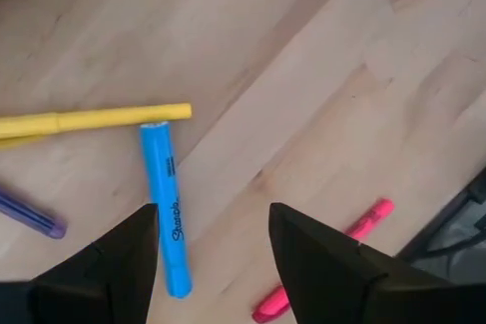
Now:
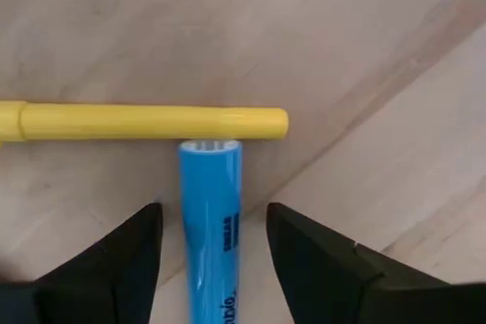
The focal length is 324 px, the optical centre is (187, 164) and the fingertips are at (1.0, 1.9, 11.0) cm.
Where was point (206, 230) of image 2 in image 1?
[157, 167]
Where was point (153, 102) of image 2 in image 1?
[122, 106]
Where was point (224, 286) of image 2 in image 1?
[171, 197]
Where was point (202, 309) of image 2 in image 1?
[161, 212]
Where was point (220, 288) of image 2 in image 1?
[168, 198]
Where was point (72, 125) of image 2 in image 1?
[83, 122]
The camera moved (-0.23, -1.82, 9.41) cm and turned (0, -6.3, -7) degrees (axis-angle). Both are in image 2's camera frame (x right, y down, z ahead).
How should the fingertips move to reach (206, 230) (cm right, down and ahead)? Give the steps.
In image 1: (157, 167)
Lens distortion: small
With the camera's turn undone = (157, 167) rotated by (0, 6.3, 7) degrees = (192, 165)
Shift in y = 165 − 230 = -65 px
Pixels from centre = 165 − 164 = 1 px
Depth = (focal length × move down − pixels from centre × move ahead) ÷ shift = (324 × (-1.82) − 1 × 9.41) ÷ (-65) = (-589.68 − 9.41) ÷ (-65) = -599.09 ÷ (-65) = 9.2 cm
Right of the camera = (x − centre x) × depth ÷ focal length = (206 − 187) × 9.2 ÷ 324 = 0.5 cm
Down from the camera = (y − centre y) × depth ÷ focal length = (230 − 164) × 9.2 ÷ 324 = 1.9 cm
Offset = (right, down, depth) − fingertips = (0.5, 1.9, 9.2) − (1.0, 1.9, 11.0) = (-0.5, 0.0, -1.8) cm
If I closed now, would that point be between the fingertips? yes
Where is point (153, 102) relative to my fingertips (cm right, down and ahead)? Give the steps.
In image 1: (122, 106)
Lens distortion: small
With the camera's turn undone = (122, 106) rotated by (0, 6.3, 7) degrees = (166, 102)
Shift in x = 166 − 153 = 13 px
Pixels from centre = 166 − 187 = -21 px
Depth = (focal length × move right − pixels from centre × move ahead) ÷ shift = (324 × (-0.23) − (-21) × 9.41) ÷ 13 = (-74.52 − (-197.61)) ÷ 13 = 123.09 ÷ 13 = 9.5 cm
Right of the camera = (x − centre x) × depth ÷ focal length = (153 − 187) × 9.5 ÷ 324 = -1.0 cm
Down from the camera = (y − centre y) × depth ÷ focal length = (102 − 164) × 9.5 ÷ 324 = -1.8 cm
Offset = (right, down, depth) − fingertips = (-1.0, -1.8, 9.5) − (1.0, 1.9, 11.0) = (-2.0, -3.7, -1.5) cm
If I closed now, would that point be between the fingertips? no
